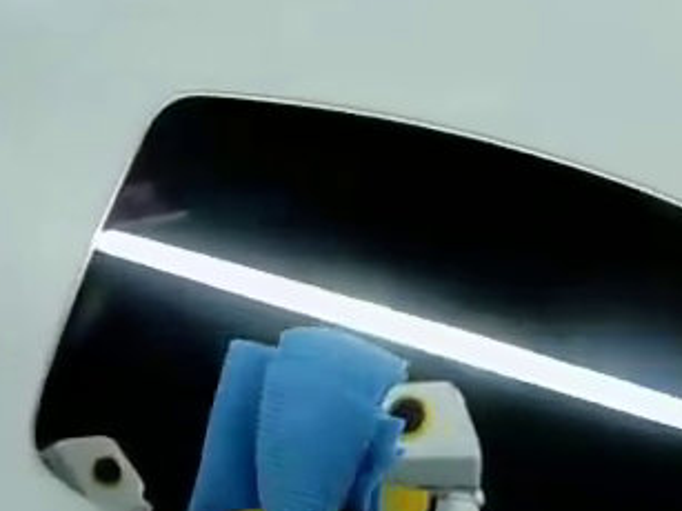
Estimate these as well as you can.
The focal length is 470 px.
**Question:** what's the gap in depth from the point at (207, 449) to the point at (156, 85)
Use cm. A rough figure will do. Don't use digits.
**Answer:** Eight centimetres

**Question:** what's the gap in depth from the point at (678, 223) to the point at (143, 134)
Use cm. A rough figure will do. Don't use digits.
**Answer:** Four centimetres

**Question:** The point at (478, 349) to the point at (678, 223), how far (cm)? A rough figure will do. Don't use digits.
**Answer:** Nine centimetres

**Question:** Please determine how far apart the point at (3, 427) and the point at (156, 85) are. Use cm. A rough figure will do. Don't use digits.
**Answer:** Seventeen centimetres

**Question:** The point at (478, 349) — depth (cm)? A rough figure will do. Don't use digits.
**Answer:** Thirteen centimetres

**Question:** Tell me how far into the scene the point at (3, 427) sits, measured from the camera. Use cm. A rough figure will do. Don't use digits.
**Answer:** Fifteen centimetres

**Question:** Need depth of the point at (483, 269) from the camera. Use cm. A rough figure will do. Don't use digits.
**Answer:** Fourteen centimetres

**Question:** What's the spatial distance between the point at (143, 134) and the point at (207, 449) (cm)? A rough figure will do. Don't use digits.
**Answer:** Thirteen centimetres

